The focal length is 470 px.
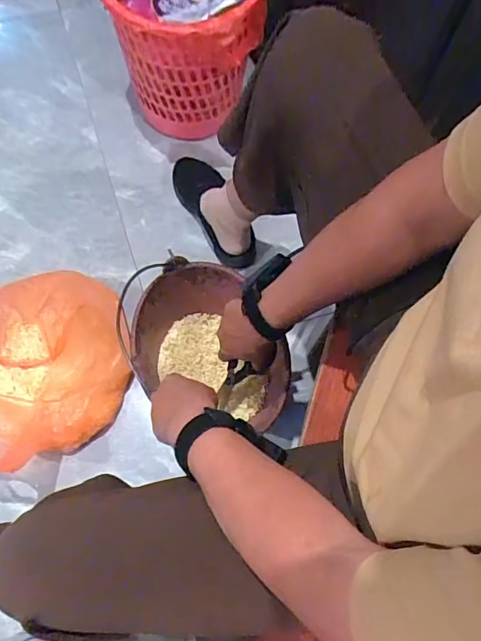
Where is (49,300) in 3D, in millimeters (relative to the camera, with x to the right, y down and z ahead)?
(-281, -19, 718)

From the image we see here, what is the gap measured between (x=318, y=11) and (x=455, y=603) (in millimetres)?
531

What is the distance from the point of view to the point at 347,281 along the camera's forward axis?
48.4 centimetres

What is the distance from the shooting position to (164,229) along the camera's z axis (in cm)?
96.1

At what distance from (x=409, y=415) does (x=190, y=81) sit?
752mm

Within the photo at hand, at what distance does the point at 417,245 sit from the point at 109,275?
2.094 feet

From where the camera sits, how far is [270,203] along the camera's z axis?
710 millimetres

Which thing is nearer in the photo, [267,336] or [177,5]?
[267,336]

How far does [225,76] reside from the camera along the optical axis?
3.024ft

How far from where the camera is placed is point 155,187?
1013 millimetres

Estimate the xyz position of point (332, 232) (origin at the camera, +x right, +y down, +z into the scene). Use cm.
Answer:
(8.8, -7.5, 48.2)

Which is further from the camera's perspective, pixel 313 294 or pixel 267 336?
pixel 267 336

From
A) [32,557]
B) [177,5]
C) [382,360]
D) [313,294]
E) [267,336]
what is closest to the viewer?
[32,557]

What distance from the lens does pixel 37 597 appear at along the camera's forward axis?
0.294m

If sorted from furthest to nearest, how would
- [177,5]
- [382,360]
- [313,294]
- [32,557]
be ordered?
[177,5], [313,294], [382,360], [32,557]

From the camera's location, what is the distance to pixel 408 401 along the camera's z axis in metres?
0.328

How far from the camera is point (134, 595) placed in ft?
1.024

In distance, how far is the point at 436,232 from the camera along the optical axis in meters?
0.421

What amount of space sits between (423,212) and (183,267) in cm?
41.2

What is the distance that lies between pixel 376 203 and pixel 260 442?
23.1 cm

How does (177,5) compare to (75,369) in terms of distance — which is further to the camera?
(177,5)

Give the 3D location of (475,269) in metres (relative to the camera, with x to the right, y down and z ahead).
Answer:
(0.144, -0.026, 0.305)

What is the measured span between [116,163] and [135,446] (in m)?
0.562
